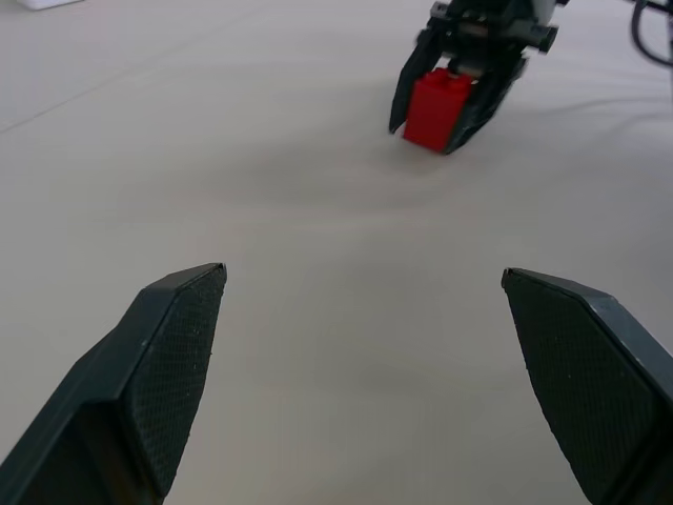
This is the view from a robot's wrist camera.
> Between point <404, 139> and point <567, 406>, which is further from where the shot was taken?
point <404, 139>
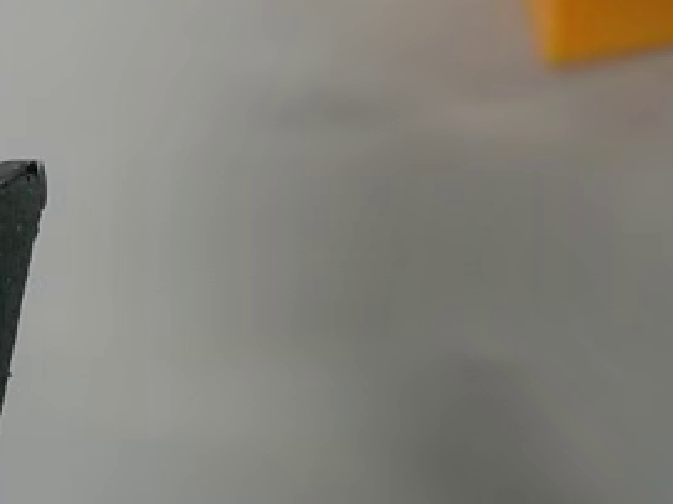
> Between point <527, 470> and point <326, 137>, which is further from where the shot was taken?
point <326, 137>
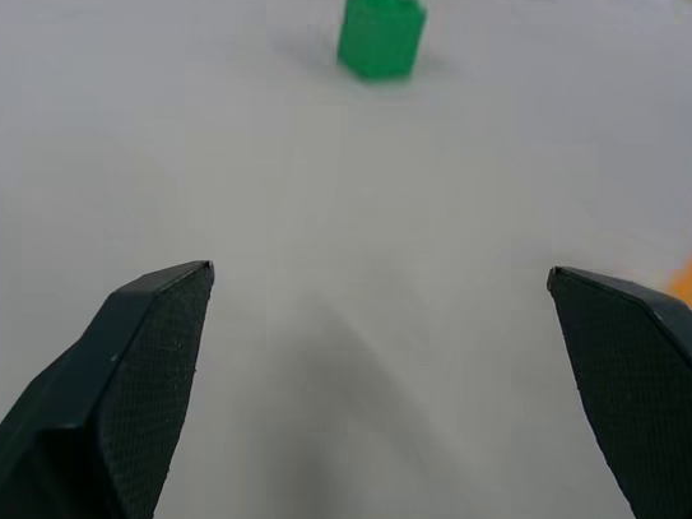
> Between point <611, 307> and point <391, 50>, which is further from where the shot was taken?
point <391, 50>
